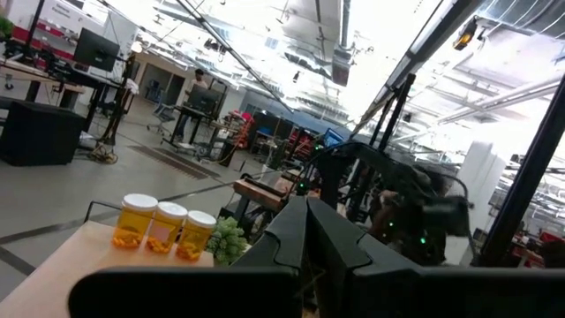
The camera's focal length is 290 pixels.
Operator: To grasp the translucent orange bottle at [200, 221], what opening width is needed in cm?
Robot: about 3.9 centimeters
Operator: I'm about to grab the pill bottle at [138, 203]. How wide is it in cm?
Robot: about 3.9 centimeters
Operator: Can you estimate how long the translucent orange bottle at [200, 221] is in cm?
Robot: about 7.2 centimeters
